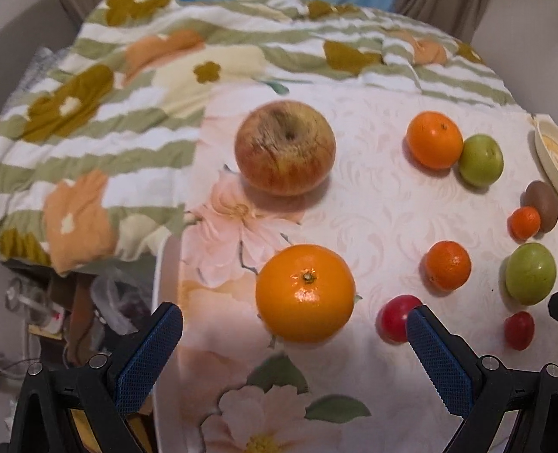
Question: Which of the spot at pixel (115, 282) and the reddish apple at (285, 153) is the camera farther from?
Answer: spot at pixel (115, 282)

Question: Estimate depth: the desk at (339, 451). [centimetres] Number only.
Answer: 12.6

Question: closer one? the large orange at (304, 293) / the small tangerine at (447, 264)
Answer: large orange

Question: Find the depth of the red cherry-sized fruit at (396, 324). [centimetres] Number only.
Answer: 14.5

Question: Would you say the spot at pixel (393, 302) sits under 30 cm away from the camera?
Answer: Yes.

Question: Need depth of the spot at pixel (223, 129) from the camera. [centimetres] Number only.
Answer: 23.9

